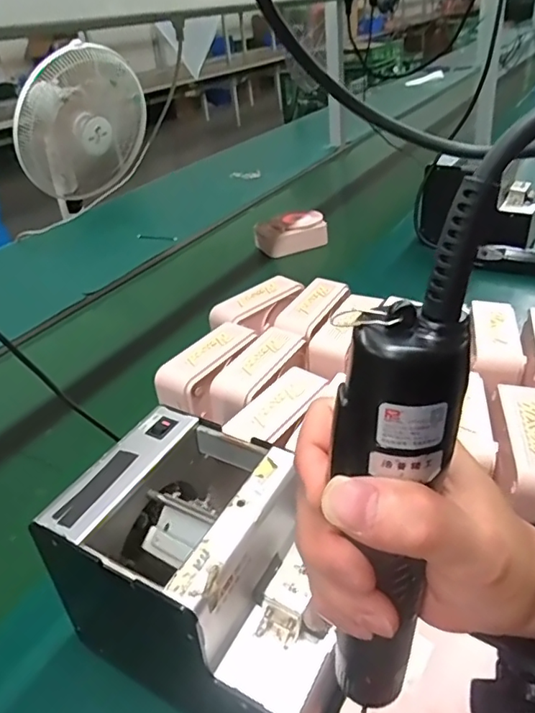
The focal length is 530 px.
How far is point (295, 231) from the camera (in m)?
1.044
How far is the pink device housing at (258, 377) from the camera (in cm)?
54.9
